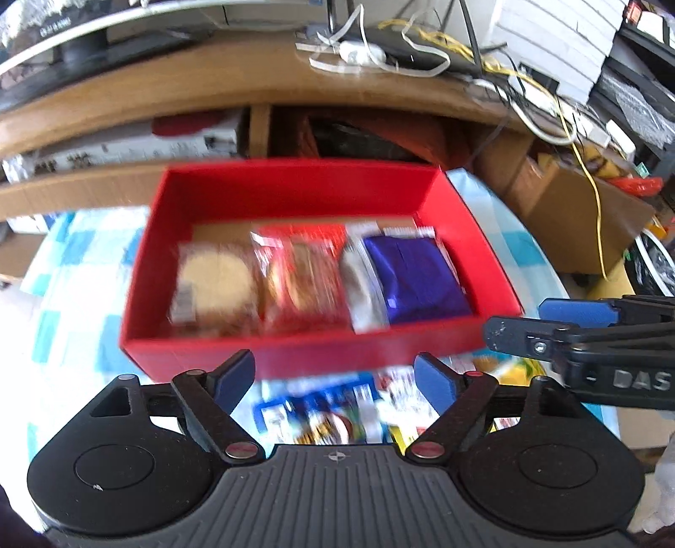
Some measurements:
Q: Which is nearer to the camera, would you say: pixel (330, 98) or pixel (517, 507)?
A: Pixel (517, 507)
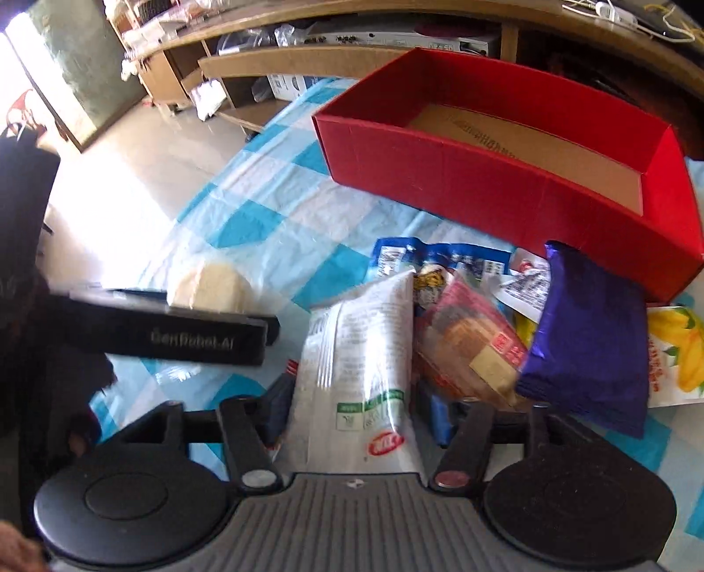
Q: Which is nearer to the camera, would you say: pixel (291, 80) or pixel (623, 284)?
A: Pixel (623, 284)
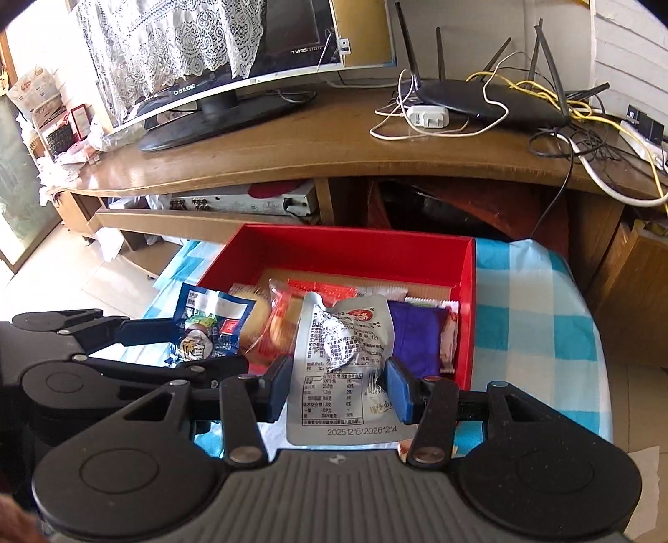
Q: Which is nearer to the camera, would you say: pixel (548, 416) or pixel (532, 145)?
A: Pixel (548, 416)
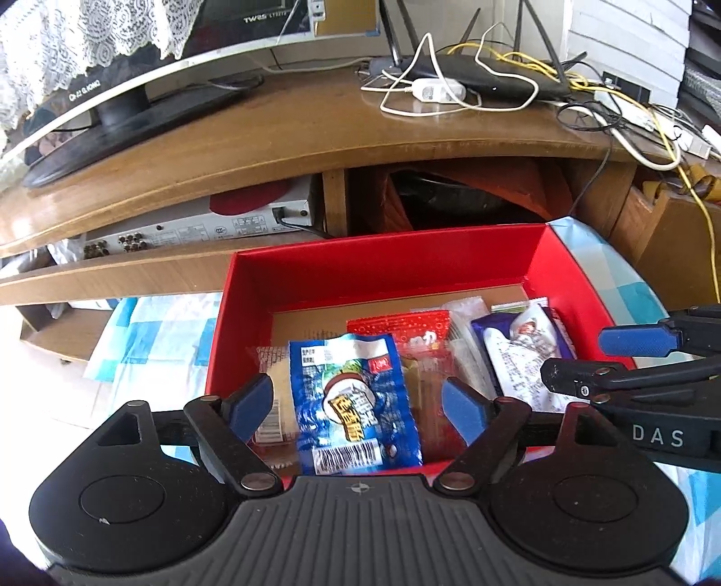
Q: Which is nearer to the camera, would you say: pixel (282, 446) or pixel (329, 283)?
A: Pixel (282, 446)
